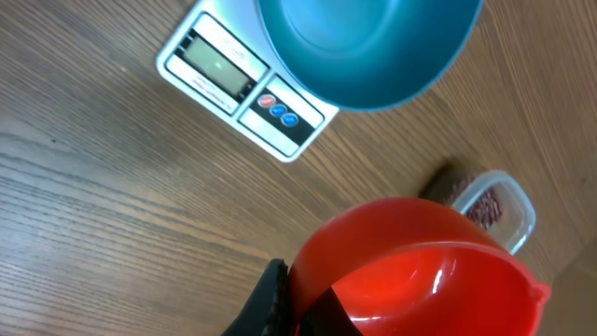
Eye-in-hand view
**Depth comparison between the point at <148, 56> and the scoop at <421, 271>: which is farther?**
point at <148, 56>

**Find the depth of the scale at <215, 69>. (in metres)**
0.248

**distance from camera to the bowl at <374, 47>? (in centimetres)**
26.8

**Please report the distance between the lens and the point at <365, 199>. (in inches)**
15.2

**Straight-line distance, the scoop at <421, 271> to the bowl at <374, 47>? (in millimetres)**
223

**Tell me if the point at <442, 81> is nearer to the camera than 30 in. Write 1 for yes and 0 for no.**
1

